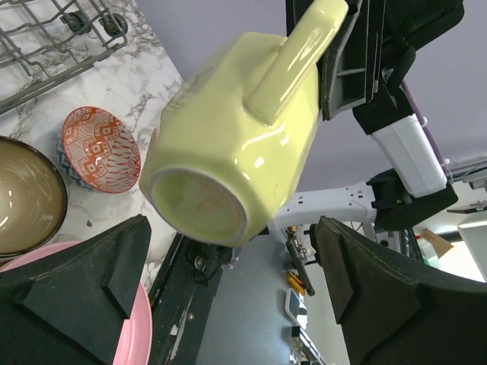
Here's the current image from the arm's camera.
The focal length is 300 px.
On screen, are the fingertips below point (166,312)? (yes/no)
No.
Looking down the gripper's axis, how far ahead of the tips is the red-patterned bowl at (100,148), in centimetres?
23.6 cm forward.
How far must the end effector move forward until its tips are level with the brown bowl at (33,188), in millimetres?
The brown bowl at (33,188): 118 mm.
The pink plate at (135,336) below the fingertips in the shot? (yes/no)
Yes.
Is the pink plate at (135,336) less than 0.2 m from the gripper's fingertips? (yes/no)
No
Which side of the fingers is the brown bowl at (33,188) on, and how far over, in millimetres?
My estimate is 219 mm left.
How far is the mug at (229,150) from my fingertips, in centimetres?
Estimated at 4.9 cm.
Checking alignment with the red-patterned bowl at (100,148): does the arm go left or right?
I'm going with left.
